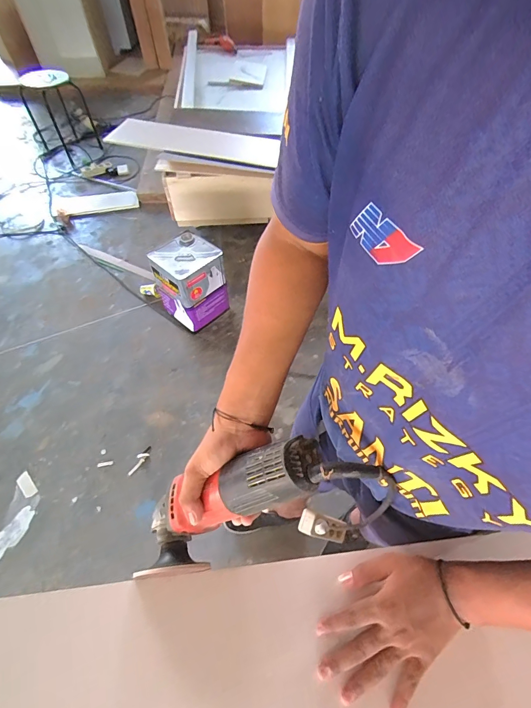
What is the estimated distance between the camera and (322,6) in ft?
0.551

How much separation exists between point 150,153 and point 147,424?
5.749 ft

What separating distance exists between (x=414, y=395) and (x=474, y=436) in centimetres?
4.7

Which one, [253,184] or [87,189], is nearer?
[253,184]

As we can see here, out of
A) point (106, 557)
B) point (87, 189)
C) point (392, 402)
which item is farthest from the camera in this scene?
point (87, 189)

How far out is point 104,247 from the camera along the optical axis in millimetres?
2004

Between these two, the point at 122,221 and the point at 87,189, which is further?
the point at 87,189

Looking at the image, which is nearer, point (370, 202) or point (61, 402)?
point (370, 202)

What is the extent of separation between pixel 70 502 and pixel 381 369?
130.8cm

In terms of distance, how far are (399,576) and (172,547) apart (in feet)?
0.856

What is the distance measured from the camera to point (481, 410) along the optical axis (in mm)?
215

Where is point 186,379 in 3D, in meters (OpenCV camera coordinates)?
(-0.331, 0.106, 1.511)

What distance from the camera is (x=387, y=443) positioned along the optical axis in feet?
1.046

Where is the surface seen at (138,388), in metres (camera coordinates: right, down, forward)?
(-0.527, 0.140, 1.504)

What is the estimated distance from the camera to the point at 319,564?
0.430 m

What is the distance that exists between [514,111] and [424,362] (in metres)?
0.144

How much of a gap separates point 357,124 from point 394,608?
434 millimetres

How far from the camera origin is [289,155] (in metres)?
0.271

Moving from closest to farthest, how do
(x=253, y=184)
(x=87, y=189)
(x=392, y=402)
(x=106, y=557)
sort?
(x=392, y=402) → (x=106, y=557) → (x=253, y=184) → (x=87, y=189)

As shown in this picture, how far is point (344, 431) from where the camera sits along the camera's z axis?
1.256ft

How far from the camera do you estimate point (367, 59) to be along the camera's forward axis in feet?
0.533

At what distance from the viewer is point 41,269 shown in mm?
1883

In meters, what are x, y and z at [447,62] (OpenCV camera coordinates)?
(0.079, -0.126, 0.146)
